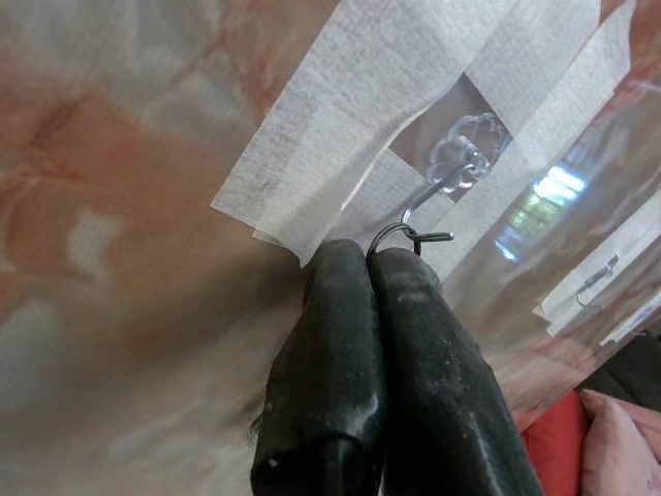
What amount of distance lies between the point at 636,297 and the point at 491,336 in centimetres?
24.0

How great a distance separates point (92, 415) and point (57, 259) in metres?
0.054

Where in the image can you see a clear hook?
(439, 186)

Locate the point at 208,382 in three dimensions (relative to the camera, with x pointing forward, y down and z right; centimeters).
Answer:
(12.4, 4.3, -3.6)

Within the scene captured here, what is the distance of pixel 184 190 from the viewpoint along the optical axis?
0.080 m

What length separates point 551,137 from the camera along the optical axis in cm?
12.8

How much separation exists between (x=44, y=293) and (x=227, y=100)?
0.050 metres

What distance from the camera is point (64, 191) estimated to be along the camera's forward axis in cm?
6.8

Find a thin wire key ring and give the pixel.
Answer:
(398, 234)

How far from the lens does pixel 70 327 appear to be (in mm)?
86

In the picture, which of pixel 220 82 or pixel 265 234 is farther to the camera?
pixel 265 234

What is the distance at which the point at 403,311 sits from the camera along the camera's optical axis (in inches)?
2.79

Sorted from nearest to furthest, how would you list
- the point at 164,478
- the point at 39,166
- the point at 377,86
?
the point at 39,166 < the point at 377,86 < the point at 164,478

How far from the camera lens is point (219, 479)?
177 millimetres

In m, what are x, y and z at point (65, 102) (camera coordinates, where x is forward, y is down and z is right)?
(0.061, -0.020, -0.038)

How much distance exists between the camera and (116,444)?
121mm

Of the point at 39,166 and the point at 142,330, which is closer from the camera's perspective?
the point at 39,166

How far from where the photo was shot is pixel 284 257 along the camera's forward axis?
10.5cm

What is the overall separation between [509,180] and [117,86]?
4.41 inches
